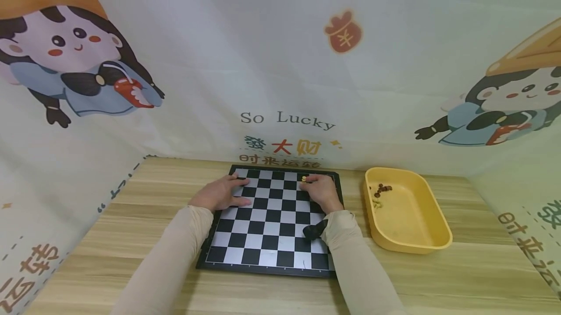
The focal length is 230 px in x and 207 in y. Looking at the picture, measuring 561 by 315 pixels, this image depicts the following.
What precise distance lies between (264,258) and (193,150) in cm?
39.6

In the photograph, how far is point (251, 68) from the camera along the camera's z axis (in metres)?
0.41

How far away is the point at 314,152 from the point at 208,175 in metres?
0.32

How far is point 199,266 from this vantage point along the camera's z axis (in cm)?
45.2

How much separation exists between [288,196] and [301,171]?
0.11 m

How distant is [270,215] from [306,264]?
146 millimetres

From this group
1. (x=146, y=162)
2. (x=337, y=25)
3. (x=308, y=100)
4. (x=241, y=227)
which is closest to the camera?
(x=337, y=25)

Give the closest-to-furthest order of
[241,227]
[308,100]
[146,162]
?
[308,100] < [241,227] < [146,162]

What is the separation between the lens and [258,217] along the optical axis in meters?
0.54

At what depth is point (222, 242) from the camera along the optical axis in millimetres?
486

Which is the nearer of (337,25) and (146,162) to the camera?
(337,25)

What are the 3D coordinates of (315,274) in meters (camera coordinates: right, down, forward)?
(0.056, 0.265, 0.454)

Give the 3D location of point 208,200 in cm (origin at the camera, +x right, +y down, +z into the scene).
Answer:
(-15.6, 9.7, 44.7)

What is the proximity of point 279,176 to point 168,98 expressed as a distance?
34.6cm

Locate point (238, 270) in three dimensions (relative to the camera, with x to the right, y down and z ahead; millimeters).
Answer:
(-98, 253, 451)

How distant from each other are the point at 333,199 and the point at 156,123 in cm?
48.8

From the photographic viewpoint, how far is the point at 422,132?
511 millimetres

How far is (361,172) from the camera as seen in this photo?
70.2cm

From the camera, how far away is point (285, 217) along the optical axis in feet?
1.78

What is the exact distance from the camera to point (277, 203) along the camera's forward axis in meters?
0.57

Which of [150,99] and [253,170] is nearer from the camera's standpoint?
[150,99]

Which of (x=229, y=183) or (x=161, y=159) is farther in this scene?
(x=161, y=159)

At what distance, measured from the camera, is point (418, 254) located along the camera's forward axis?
1.651 feet
